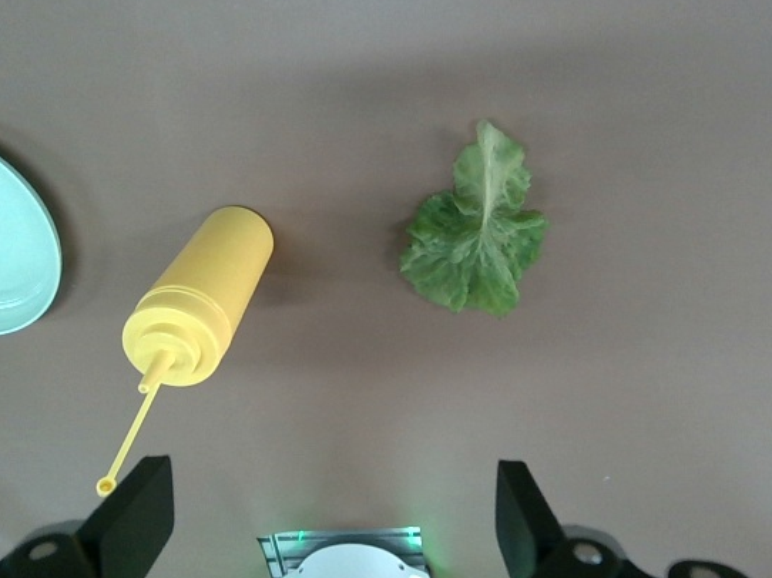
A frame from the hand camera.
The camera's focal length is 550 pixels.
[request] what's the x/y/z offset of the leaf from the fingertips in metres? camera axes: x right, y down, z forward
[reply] [0.093, -0.086, 0.291]
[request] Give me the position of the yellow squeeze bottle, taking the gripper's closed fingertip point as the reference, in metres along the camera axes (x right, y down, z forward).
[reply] [-0.107, -0.024, 0.163]
